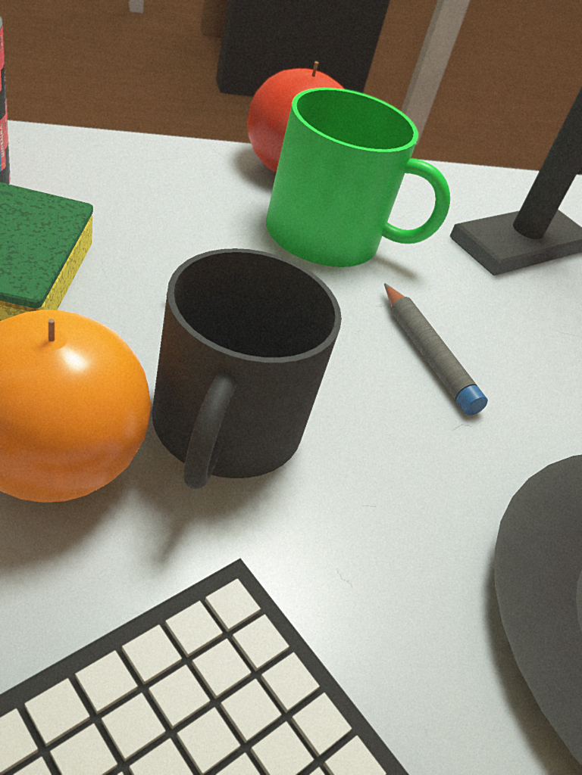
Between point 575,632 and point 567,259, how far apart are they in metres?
0.35

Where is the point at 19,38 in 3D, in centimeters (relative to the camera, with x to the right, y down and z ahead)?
(-83.9, -107.8, 227.7)

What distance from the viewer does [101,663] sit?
10.65 inches

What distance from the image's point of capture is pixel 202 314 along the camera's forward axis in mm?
381

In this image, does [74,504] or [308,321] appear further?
[308,321]

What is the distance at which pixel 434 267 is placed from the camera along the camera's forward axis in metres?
0.54

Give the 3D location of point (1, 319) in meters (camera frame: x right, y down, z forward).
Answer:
(-0.153, -0.036, 0.390)

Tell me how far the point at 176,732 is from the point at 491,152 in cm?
247.0

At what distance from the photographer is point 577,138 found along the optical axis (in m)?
0.52

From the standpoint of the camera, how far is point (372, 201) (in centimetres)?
48.2

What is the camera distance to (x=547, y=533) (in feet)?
1.21

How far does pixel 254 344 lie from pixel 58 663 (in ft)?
0.64

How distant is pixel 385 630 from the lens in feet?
1.06

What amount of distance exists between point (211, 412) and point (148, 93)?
7.035ft

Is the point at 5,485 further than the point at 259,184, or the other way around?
the point at 259,184

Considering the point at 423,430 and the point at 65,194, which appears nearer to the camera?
the point at 423,430

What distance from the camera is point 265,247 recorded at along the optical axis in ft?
1.68

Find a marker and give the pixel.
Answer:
(436, 353)
